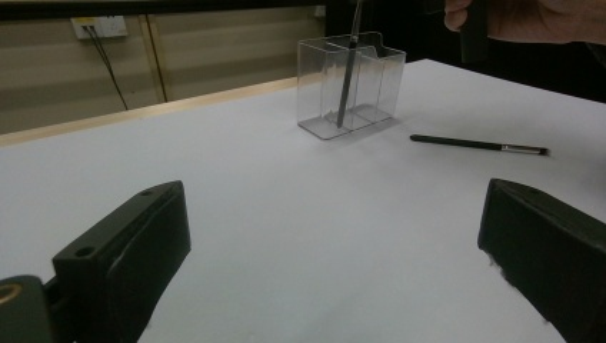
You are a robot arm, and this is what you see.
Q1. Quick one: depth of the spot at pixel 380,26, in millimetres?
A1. approximately 1274 mm

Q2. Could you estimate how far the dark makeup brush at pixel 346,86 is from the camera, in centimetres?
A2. approximately 33.8 cm

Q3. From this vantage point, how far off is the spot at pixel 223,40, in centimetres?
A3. approximately 148.2 cm

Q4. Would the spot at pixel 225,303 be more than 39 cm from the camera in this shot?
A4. nope

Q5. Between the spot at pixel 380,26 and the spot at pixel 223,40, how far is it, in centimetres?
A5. approximately 73.3 cm

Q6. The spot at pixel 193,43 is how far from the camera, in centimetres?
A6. approximately 141.0 cm

